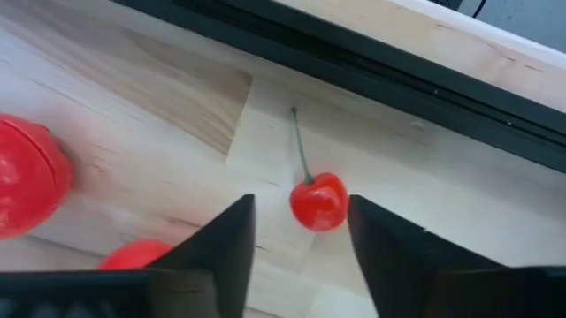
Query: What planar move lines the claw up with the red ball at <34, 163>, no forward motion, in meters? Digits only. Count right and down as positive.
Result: (-0.113, -0.012)
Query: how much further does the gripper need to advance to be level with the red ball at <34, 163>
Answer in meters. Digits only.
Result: 0.014
